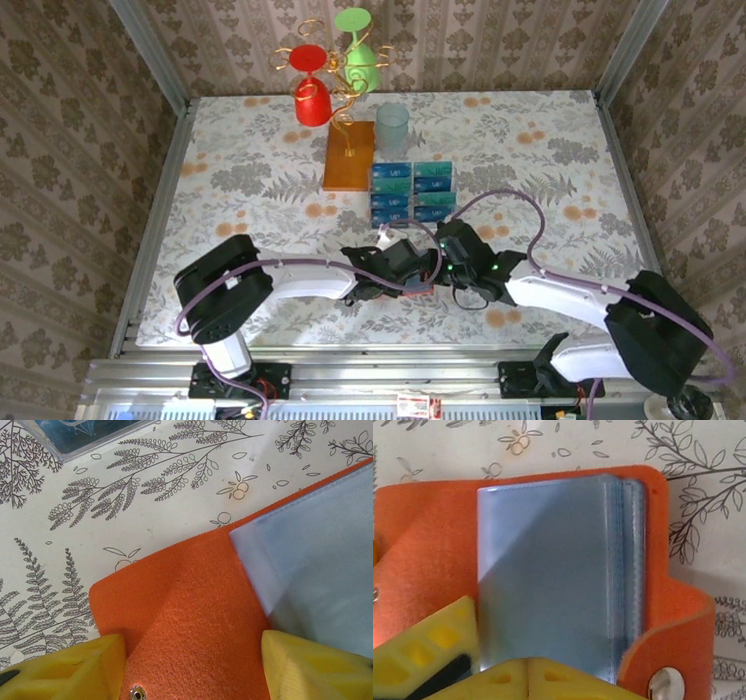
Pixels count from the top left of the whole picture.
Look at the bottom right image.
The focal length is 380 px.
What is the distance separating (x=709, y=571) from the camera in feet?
0.390

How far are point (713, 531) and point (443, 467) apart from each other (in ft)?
0.364

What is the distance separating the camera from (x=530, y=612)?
0.133 meters

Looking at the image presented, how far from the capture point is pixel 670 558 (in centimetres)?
12.3

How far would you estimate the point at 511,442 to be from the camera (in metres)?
0.146

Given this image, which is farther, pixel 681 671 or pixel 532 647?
pixel 532 647

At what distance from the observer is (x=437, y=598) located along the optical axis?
0.514 feet

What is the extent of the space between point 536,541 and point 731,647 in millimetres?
67

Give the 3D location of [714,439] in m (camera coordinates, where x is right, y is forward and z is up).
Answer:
(0.046, 0.115, 0.036)

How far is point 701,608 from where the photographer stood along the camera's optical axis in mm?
104

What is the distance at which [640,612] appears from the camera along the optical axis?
4.65 inches

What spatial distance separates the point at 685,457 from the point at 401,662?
0.343 feet

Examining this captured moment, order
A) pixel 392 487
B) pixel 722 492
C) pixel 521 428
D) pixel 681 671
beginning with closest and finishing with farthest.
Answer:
pixel 681 671
pixel 722 492
pixel 521 428
pixel 392 487

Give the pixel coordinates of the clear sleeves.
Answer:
(544, 572)

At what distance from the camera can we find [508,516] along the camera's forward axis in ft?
0.442

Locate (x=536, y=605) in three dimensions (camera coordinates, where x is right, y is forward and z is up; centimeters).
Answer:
(-0.8, 13.2, -1.5)

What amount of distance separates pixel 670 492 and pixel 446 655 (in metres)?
0.085

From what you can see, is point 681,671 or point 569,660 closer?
point 681,671
